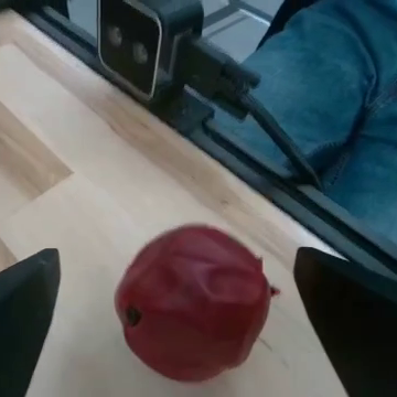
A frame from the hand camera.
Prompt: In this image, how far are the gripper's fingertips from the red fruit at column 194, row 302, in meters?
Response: It's 0.017m.

